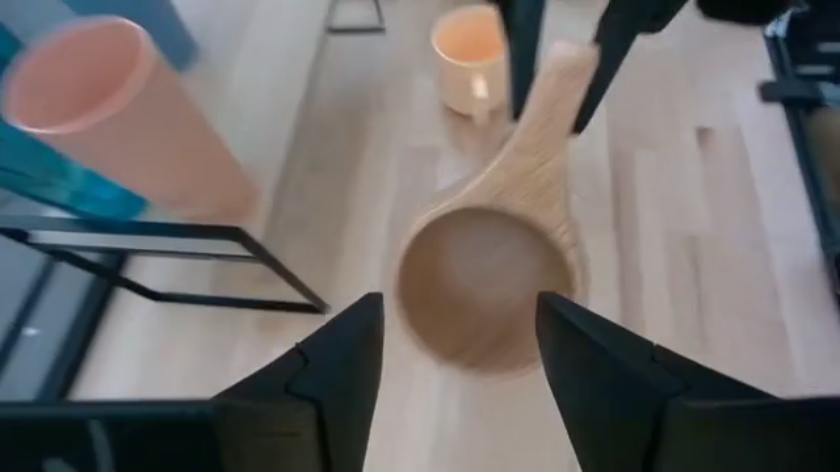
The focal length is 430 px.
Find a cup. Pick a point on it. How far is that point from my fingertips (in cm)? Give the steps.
Where the fingertips would meet: pixel (462, 314), depth: about 11.0 cm
Cup: pixel (95, 93), depth: about 24.2 cm
Ahead = object depth - fingertip depth = 24.2 - 11.0 = 13.2 cm
Right of the fingertips: about -19.9 cm
Down from the fingertips: about -10.3 cm
Total distance = sqrt(ahead^2 + right^2 + down^2) = sqrt(13.2^2 + (-19.9)^2 + (-10.3)^2) = 26.0 cm
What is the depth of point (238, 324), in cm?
43.8
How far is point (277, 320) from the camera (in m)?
0.435
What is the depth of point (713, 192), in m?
0.435
